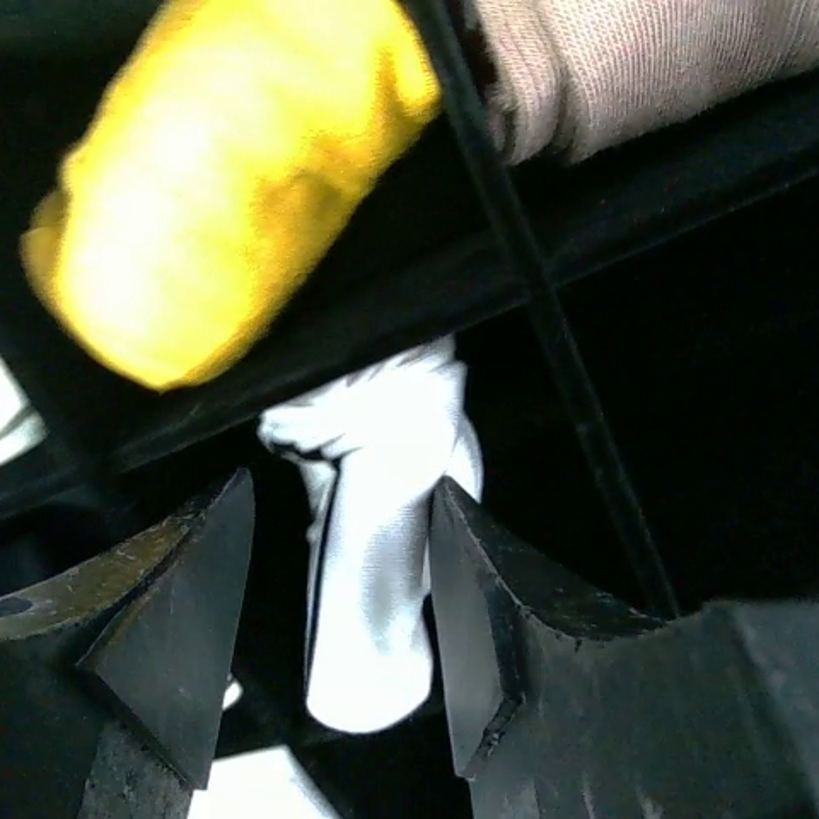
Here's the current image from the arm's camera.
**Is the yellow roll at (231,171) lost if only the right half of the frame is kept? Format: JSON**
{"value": "yes"}

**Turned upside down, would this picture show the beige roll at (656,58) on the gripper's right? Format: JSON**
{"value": "no"}

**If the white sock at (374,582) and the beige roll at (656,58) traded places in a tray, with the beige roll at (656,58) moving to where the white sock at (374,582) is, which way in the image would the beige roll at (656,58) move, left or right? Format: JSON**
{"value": "left"}

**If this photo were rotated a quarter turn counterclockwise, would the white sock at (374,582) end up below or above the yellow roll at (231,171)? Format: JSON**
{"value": "above"}

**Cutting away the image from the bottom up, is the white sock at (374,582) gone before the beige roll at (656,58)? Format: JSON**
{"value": "yes"}

